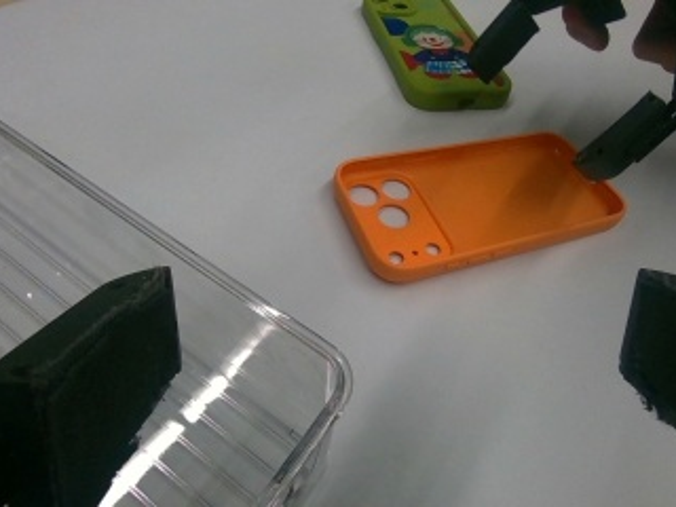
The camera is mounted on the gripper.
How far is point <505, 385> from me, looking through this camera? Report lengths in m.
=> Its depth is about 0.181 m.
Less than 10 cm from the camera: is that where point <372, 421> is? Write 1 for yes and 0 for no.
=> 0
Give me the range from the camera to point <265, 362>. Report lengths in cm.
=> It's roughly 18.0 cm from the lens.
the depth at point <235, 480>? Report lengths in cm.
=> Point <235, 480> sits about 15.2 cm away.
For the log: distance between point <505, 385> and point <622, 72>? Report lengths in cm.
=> Around 30.6 cm.
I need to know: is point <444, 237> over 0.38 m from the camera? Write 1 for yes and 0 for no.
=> 0
